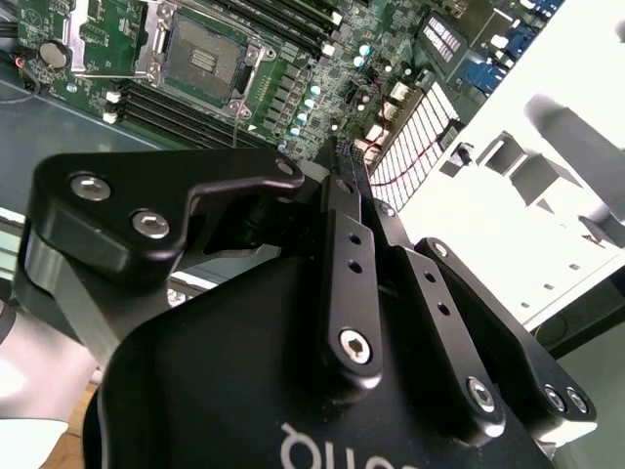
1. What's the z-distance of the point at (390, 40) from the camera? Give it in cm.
Close to 29.8 centimetres.
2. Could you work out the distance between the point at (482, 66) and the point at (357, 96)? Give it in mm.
Somewhere around 140 millimetres.
